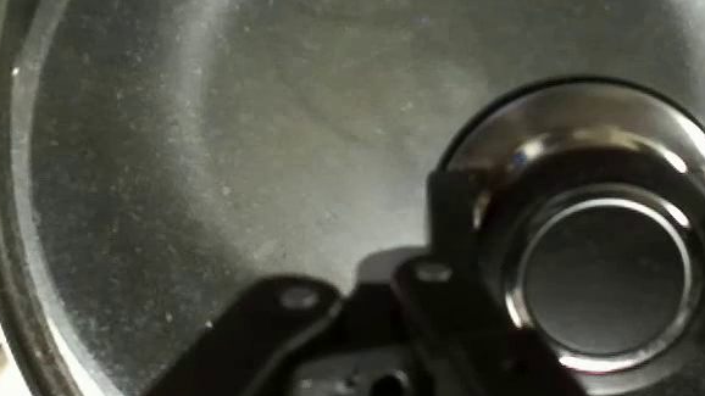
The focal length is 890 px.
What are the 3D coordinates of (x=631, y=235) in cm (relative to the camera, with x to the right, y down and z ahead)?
(5.0, 0.7, 15.7)

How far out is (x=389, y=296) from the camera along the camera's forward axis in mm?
126

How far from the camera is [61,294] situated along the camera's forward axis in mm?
253

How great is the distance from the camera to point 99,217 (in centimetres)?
25.4

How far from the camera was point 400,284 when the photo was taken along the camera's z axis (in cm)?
12.4

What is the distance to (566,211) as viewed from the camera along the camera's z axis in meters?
0.158

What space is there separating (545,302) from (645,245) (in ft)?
0.068

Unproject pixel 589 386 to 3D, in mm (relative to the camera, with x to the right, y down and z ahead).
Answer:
(42, 33, 157)

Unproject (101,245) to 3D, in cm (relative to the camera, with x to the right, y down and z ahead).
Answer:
(-6.8, 1.3, 25.5)

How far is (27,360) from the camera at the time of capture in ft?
0.821

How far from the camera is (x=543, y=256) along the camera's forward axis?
160mm

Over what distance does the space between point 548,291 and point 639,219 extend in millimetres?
21

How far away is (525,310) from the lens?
15.7cm

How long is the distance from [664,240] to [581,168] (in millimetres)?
19

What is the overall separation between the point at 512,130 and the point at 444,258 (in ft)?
0.170

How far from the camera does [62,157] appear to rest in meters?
0.247

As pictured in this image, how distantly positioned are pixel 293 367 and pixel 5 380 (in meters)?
0.381
